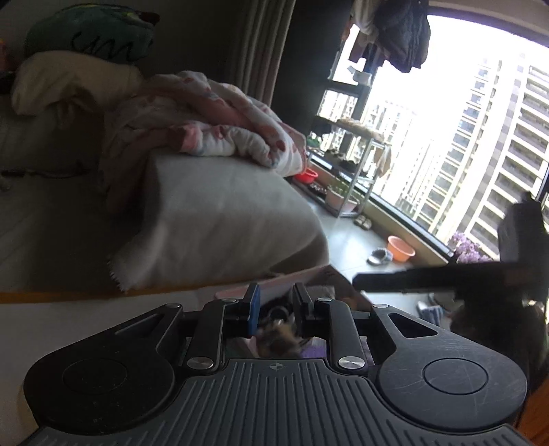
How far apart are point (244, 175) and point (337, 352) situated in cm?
36.8

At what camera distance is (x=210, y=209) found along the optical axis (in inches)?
11.97

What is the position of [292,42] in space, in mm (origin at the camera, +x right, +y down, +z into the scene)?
(56, -624, 704)

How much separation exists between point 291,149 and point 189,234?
0.30 meters

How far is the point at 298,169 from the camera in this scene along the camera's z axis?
1.955 ft

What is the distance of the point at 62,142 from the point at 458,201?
2.65 meters

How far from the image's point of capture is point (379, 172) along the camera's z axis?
7.182 feet

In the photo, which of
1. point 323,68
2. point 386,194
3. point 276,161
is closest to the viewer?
point 276,161

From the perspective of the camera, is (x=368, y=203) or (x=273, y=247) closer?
(x=273, y=247)

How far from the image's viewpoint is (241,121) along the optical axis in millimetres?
463

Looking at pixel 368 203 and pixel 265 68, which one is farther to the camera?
pixel 368 203

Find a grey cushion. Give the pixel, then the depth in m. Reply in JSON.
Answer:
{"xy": [220, 213], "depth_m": 0.310}

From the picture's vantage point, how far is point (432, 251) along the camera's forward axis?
5.922 ft

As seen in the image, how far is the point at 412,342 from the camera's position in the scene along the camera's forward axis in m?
0.07

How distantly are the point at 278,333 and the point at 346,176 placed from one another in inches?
88.24

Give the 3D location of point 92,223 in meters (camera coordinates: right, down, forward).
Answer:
(-0.408, -0.009, 0.470)

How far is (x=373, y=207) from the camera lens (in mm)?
2337

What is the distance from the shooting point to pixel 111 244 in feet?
1.46

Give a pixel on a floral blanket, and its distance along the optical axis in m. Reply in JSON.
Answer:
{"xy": [213, 117], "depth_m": 0.454}

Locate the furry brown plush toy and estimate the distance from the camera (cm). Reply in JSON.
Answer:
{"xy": [276, 338], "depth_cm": 27.5}
